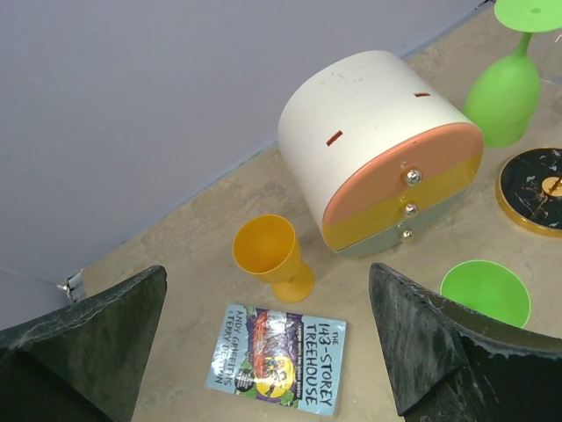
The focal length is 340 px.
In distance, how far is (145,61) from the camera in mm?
508

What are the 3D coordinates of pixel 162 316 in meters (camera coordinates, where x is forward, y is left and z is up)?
(0.613, 0.221, -0.184)

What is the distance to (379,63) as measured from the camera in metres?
0.433

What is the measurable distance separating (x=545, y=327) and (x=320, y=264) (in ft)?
1.077

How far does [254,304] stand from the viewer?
0.581 meters

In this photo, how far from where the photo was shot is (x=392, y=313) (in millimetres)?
118

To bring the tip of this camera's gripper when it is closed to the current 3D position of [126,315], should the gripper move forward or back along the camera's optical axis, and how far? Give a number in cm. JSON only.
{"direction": "back", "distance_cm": 3.9}

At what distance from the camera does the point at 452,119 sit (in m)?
0.370

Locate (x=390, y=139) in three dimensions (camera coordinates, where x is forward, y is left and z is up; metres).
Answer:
(0.364, -0.112, 0.080)

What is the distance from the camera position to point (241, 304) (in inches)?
23.11

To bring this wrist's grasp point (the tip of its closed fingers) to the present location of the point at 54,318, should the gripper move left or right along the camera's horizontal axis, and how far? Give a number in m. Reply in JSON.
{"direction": "left", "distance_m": 0.051}

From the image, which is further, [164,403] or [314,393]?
[164,403]

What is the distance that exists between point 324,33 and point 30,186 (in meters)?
0.575

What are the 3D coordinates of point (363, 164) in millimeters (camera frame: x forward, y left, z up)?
(365, -84, 52)

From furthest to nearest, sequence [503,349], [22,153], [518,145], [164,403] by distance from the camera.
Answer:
[518,145] → [164,403] → [22,153] → [503,349]

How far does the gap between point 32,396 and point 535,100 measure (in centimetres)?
50.0

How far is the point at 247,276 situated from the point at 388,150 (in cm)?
35.4

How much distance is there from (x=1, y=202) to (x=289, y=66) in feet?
1.771

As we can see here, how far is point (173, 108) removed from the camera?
582 mm

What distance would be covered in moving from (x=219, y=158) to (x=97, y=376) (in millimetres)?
644

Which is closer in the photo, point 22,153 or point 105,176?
point 22,153

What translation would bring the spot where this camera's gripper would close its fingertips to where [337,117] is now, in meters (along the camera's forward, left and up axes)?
(0.258, -0.070, 0.140)

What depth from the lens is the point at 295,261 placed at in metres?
0.458

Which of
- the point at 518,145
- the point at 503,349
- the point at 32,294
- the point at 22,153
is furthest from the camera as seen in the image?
the point at 32,294

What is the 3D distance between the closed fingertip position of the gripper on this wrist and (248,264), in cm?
32.7

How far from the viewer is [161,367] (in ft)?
1.864
